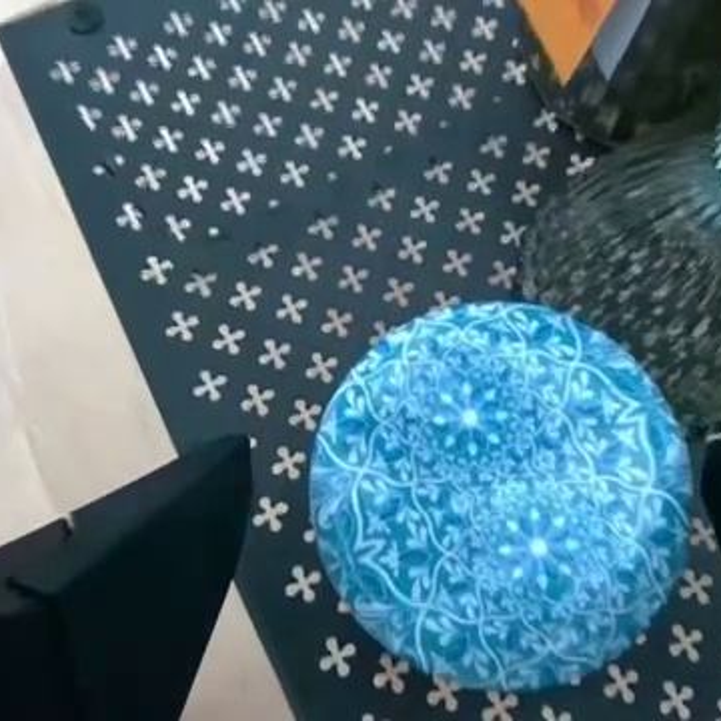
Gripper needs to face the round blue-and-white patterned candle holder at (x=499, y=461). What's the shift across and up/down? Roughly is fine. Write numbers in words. Two millimetres right; three millimetres up.
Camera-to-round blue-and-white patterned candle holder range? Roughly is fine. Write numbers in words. One hundred four millimetres.
